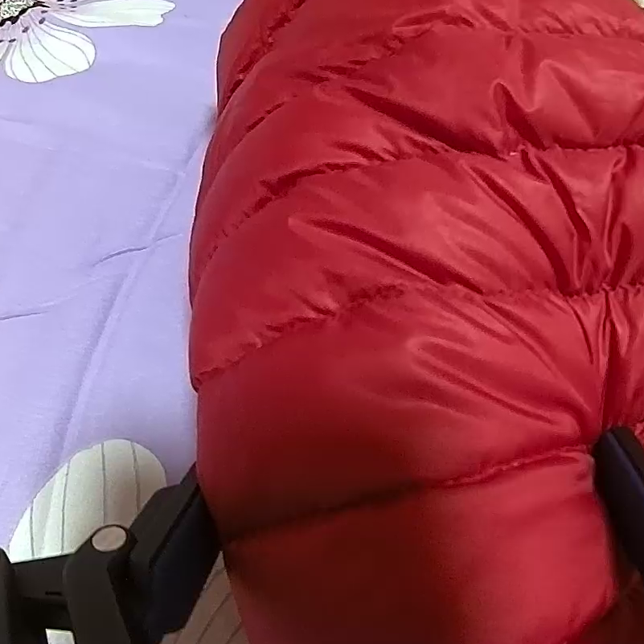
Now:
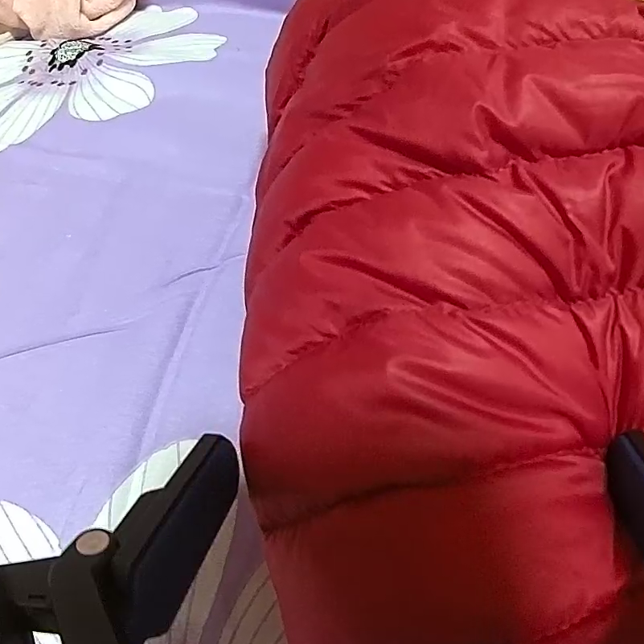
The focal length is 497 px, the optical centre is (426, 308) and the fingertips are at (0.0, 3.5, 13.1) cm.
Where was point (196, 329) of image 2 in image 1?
[124, 315]
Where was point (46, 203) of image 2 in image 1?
out of view
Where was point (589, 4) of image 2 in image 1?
[601, 2]
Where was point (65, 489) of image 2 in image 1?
out of view
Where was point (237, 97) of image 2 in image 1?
[179, 66]
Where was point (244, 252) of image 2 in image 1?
[182, 230]
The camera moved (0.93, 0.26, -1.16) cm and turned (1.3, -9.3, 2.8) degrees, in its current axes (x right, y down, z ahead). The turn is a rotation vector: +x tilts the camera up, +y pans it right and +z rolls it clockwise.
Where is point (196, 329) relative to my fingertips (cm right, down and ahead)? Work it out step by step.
In image 1: (124, 315)
Lens distortion: too large to triangulate
Depth by eye ~ 18.7 cm
Right of the camera ~ -9.4 cm
Down from the camera ~ 0.8 cm
Offset = (right, down, depth) - fingertips = (-9.4, 0.8, 18.7) - (0.0, 3.5, 13.1) = (-9.4, -2.7, 5.6) cm
Between the fingers? no
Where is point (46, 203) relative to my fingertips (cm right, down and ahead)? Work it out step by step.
In image 1: out of view, so can't triangulate
Depth by eye ~ 20.1 cm
Right of the camera ~ -20.1 cm
Down from the camera ~ -5.5 cm
Offset = (right, down, depth) - fingertips = (-20.1, -5.5, 20.1) - (0.0, 3.5, 13.1) = (-20.1, -9.0, 7.0) cm
Between the fingers? no
